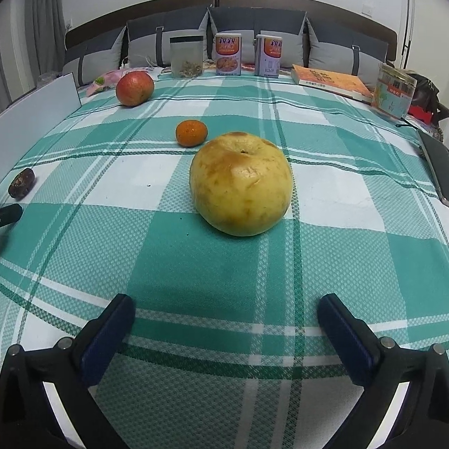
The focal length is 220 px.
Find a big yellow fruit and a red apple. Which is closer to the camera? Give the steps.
Big yellow fruit: at (241, 184), depth: about 10.3 cm
Red apple: at (135, 88), depth: about 27.2 cm
Comparison: 10.3 < 27.2
Closer to the camera: big yellow fruit
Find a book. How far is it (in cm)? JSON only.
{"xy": [331, 80], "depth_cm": 39.4}
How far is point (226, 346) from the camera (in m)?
0.10
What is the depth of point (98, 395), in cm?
7.4
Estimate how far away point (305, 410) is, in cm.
7.3
